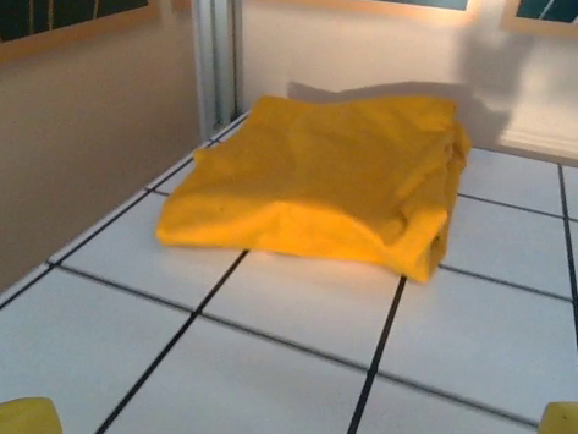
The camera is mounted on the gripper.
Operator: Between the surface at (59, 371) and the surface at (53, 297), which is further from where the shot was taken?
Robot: surface at (53, 297)
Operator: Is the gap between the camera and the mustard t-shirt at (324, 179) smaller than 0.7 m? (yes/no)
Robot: yes
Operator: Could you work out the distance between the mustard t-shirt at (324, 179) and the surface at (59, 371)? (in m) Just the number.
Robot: 0.190
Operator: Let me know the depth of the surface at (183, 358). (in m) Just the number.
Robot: 0.237
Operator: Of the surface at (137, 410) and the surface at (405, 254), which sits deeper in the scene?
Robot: surface at (405, 254)
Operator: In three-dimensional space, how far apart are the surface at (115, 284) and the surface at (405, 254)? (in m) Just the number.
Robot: 0.168
